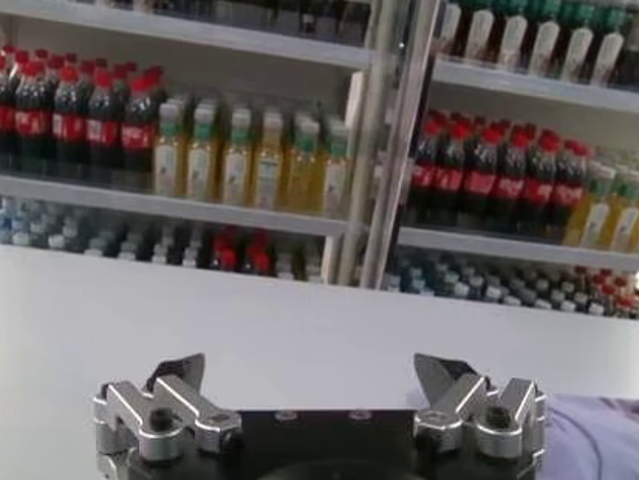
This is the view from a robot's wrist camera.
Which of these two is further from the camera: point [65, 2], point [618, 161]?
Point [618, 161]
What depth does the camera see point [184, 68] at, in meters?
1.33 m
How far do you reckon point [633, 288] is from point [618, 161], in meters?
0.35 m
